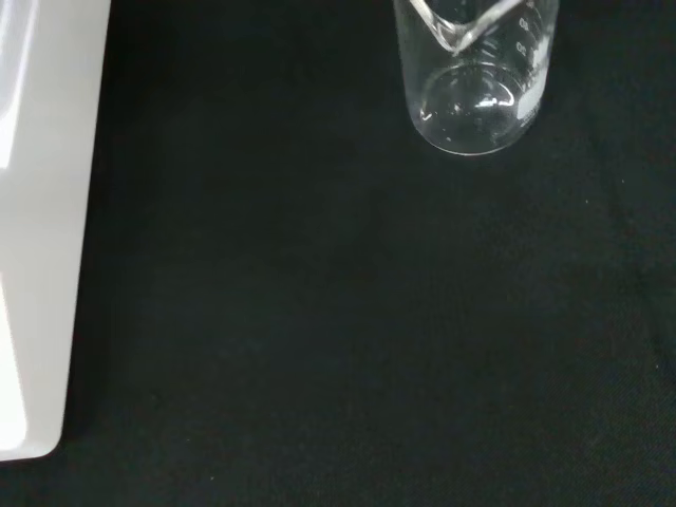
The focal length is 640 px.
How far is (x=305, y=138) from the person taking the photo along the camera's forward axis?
0.847 feet

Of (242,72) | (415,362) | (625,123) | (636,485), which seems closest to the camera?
(636,485)

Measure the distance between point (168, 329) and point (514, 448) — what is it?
125 mm

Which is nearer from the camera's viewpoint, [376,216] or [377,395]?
[377,395]

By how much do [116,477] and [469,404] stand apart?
11.8 centimetres

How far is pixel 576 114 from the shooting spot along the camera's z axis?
0.795 ft

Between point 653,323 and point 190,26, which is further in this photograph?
point 190,26

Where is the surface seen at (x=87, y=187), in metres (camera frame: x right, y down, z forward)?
(-0.098, -0.026, 0.252)

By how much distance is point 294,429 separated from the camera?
21.2 cm

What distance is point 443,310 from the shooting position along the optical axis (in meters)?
0.220

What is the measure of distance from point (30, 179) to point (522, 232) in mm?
169

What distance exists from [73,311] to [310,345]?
8.6cm

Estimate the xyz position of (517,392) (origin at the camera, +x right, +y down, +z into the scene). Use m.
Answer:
(0.056, 0.044, 0.205)

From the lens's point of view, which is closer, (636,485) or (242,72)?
(636,485)

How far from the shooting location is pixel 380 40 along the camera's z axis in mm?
272

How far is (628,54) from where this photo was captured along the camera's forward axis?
0.249 metres

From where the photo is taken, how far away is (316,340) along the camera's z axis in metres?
0.223

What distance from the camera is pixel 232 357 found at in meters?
0.226

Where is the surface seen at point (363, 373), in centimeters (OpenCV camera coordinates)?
(0.8, 4.0, 21.6)

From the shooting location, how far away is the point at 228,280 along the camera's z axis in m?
0.238

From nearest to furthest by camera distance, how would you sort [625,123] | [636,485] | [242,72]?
[636,485] < [625,123] < [242,72]

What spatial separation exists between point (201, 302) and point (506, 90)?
129 millimetres

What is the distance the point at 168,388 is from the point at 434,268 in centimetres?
10.2
